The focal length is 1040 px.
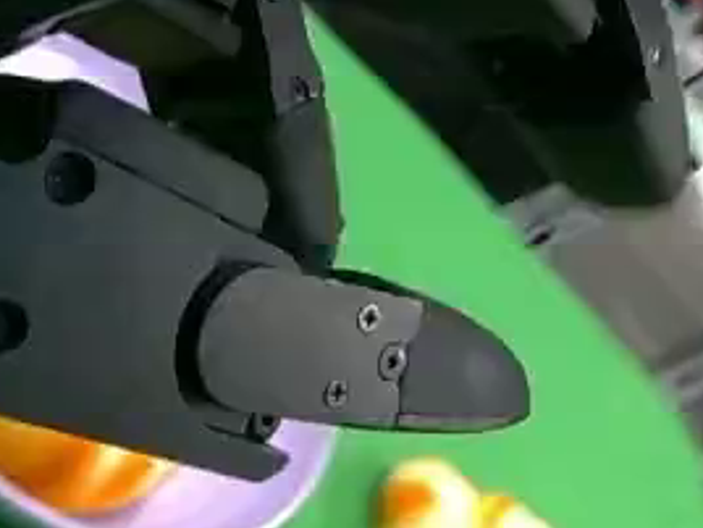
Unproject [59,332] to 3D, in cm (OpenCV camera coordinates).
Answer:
(-2.7, 0.6, 10.4)

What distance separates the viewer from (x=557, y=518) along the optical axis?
533mm

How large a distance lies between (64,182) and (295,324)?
0.03m

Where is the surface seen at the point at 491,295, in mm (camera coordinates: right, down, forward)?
(85, 19, 625)

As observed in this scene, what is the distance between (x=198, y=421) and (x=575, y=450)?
1.675ft

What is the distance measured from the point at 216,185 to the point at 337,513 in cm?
29.3

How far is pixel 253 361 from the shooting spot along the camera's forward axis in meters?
0.12

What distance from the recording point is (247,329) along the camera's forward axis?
12.1cm

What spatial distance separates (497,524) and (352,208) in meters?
0.19

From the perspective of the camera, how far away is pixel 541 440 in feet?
1.87

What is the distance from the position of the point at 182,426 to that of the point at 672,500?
0.63 meters

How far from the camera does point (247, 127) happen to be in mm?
152

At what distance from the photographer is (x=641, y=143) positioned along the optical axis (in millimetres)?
140

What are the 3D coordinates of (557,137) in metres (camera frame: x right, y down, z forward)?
(0.029, -0.018, 0.144)

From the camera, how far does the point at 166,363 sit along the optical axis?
0.374ft

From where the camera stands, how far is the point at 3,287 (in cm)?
9.9

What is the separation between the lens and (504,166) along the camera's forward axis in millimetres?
1157
